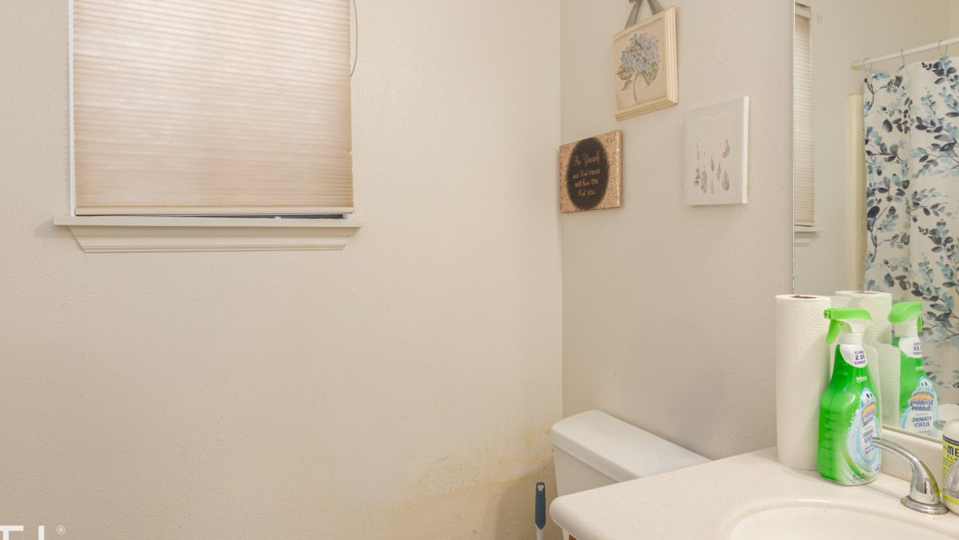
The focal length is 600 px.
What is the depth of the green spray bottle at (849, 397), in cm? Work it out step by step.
Edge pixels: (849, 307), (849, 485)
True size ≈ 26.5 cm
Size in the image = 485 − 307 = 178 px
Depth = focal length × true size ÷ size in the image = 600 × 26.5 ÷ 178 = 89.3 cm
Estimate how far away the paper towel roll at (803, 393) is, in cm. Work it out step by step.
Edge pixels: (803, 294), (803, 469)
True size ≈ 27.7 cm
Size in the image = 469 − 294 = 175 px
Depth = focal length × true size ÷ size in the image = 600 × 27.7 ÷ 175 = 95.0 cm
